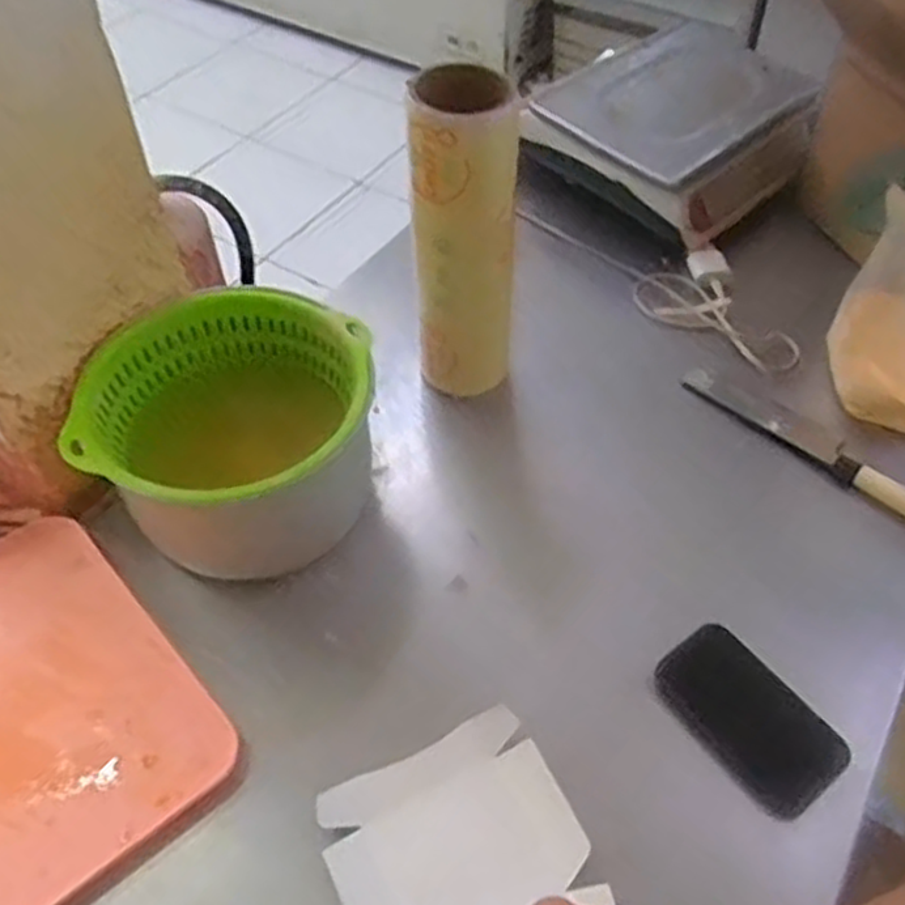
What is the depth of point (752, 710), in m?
0.71
